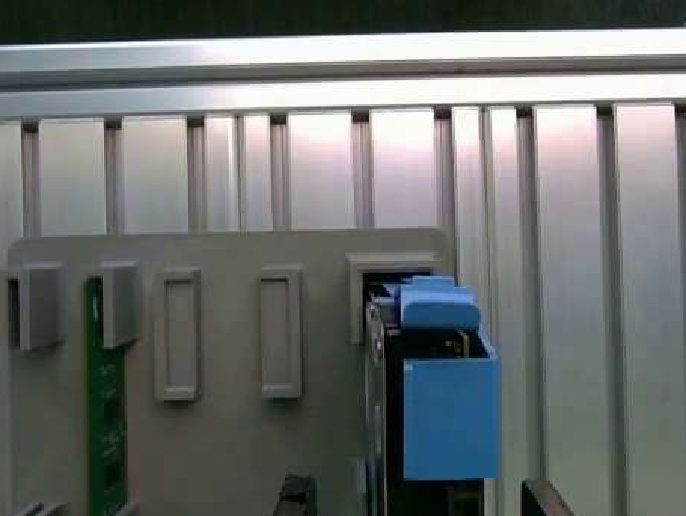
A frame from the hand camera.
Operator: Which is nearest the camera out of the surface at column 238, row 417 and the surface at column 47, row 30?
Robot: surface at column 238, row 417
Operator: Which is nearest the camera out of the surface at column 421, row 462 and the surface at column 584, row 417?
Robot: surface at column 421, row 462
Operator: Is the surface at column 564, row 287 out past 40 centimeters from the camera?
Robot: Nope.
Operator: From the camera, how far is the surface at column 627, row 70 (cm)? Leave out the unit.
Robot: 28.1
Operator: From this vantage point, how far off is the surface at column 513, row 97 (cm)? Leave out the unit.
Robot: 27.9
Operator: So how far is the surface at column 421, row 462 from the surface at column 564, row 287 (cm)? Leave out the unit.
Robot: 18.0
